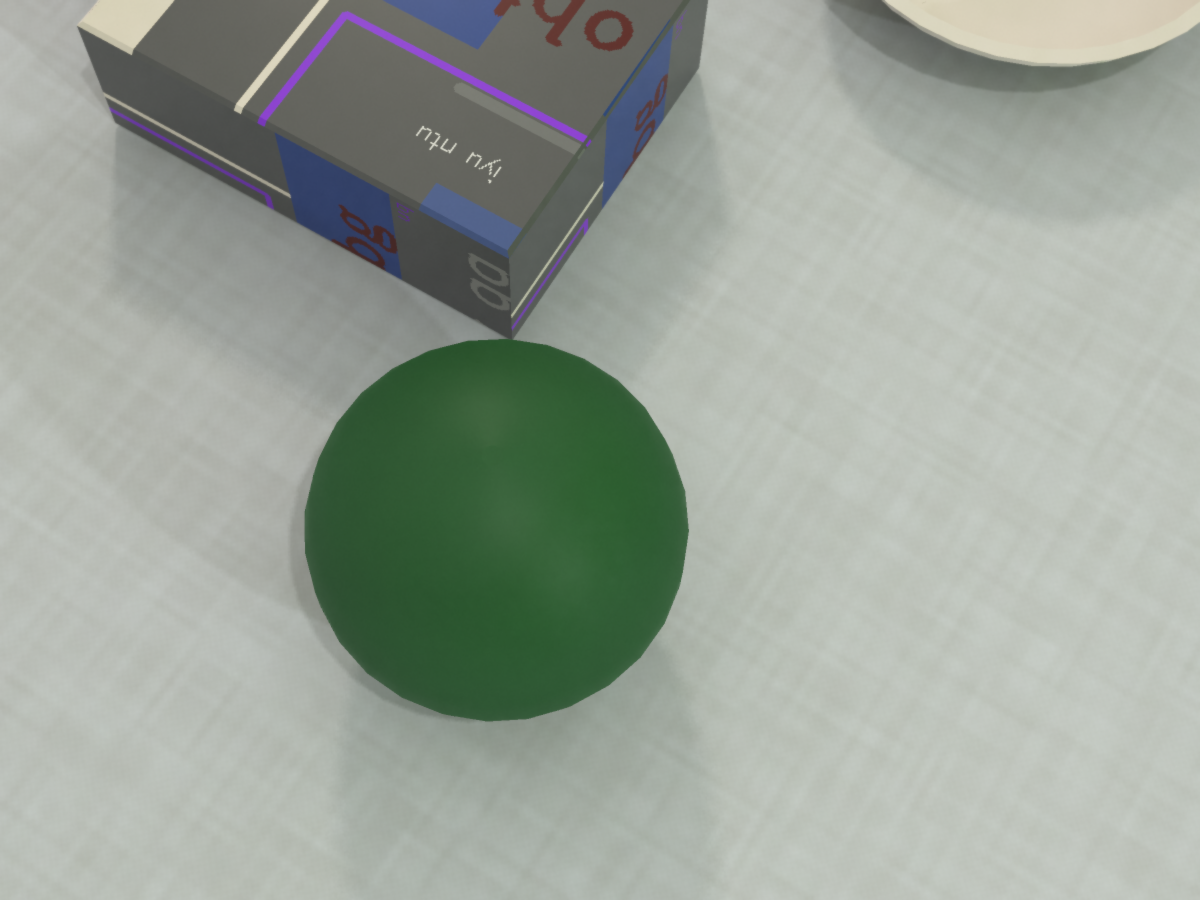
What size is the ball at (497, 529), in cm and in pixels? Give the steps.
Physical size: about 5.5 cm
Edge pixels: (308, 498), (684, 561)
Size in the image = sqrt((684 - 308)^2 + (561 - 498)^2) = 381 px
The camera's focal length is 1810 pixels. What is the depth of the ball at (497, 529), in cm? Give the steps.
Distance = focal length * physical size / size in the image = 1810 * 5.5 / 381 = 26.1 cm
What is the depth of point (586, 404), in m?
0.252
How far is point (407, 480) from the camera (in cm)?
24.4
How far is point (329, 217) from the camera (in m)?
0.310
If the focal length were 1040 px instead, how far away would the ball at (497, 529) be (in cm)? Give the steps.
Distance = focal length * physical size / size in the image = 1040 * 5.5 / 381 = 15.0 cm
